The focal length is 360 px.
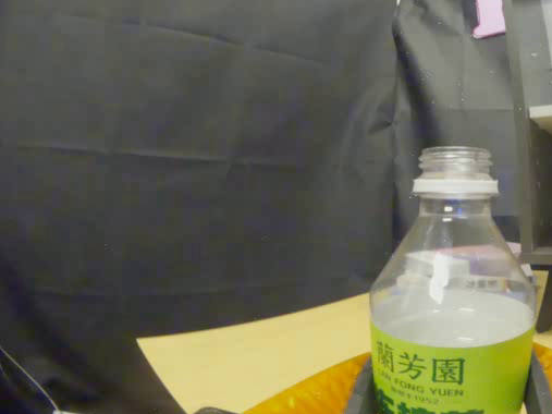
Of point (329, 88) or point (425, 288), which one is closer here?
point (425, 288)

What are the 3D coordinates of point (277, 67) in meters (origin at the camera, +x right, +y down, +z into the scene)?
(-0.027, -0.498, 1.054)

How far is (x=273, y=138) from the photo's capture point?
41.70 inches

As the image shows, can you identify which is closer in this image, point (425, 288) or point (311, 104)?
point (425, 288)

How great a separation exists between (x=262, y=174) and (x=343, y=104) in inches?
15.98

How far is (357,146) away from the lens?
115.5 centimetres

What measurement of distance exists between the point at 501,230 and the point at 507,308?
962 mm

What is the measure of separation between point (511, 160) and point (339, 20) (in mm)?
875

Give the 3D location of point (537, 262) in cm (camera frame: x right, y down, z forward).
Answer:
(32.7, 9.4, 35.3)

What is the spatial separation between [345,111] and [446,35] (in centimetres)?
55.5

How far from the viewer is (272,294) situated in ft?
3.431

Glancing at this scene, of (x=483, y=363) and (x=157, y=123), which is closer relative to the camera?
(x=483, y=363)

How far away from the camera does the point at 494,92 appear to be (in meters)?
0.912

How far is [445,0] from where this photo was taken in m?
1.108

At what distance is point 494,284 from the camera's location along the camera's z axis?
91 mm

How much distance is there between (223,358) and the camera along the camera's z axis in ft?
1.488

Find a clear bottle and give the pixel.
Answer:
[452, 339]

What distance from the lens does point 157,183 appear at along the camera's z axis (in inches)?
36.90
